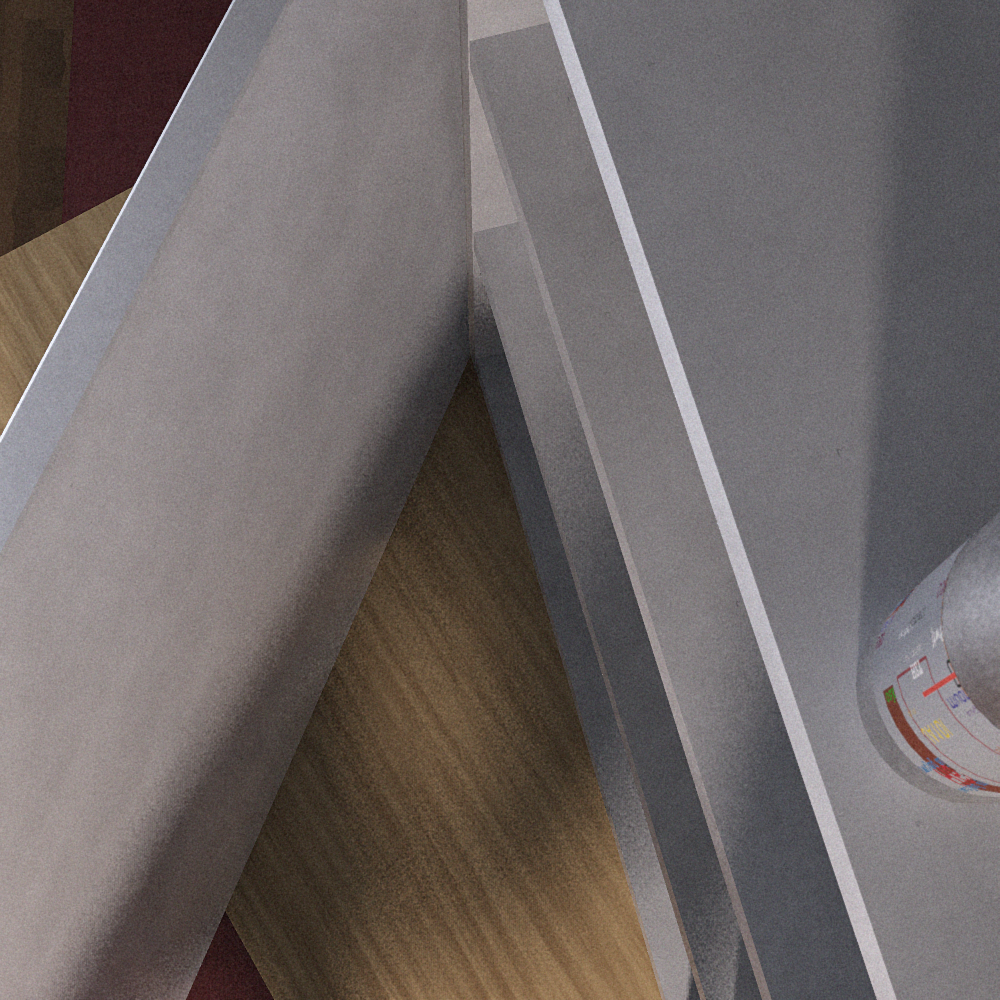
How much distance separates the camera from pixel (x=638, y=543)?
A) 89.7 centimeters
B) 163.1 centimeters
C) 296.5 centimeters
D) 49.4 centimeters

D

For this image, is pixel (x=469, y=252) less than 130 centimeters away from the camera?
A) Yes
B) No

A

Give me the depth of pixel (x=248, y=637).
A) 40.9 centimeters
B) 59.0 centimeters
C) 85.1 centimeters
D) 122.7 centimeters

B

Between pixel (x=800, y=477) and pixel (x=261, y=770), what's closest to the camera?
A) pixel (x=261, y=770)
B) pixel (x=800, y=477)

B

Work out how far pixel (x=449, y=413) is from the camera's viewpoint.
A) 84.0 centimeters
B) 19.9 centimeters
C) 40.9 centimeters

A

